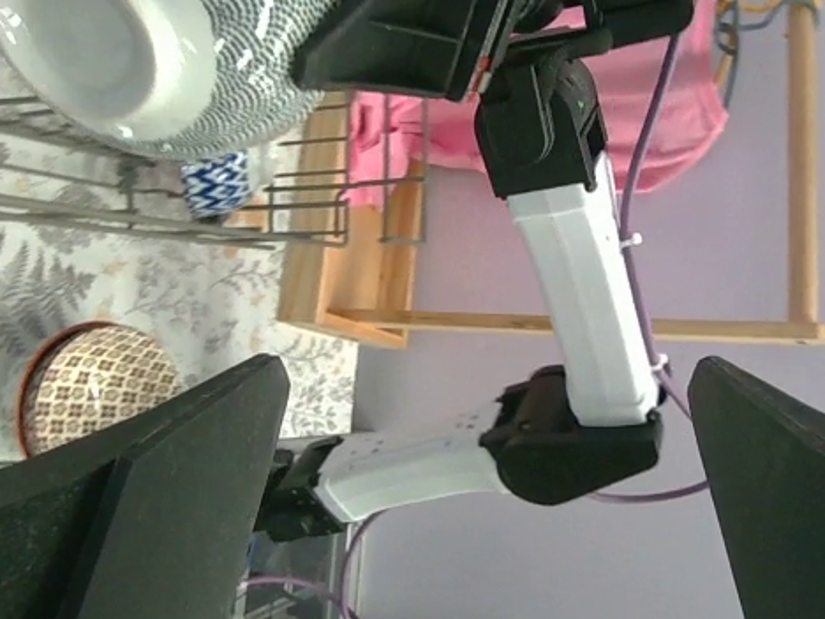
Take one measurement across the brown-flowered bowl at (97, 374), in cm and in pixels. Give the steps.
Physical size ≈ 10.5 cm
Edge pixels: (16, 407), (162, 347)
Size in pixels = √((162 - 16)² + (407 - 347)²) = 158 px
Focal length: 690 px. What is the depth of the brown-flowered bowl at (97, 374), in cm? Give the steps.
Distance from the camera = focal length · physical size / size in pixels = 690 · 10.5 / 158 = 45.9 cm
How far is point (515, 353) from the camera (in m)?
0.972
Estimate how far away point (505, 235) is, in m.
0.996
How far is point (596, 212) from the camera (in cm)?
40.2
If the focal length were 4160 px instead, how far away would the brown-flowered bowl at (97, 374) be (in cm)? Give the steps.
Distance from the camera = focal length · physical size / size in pixels = 4160 · 10.5 / 158 = 276.5 cm
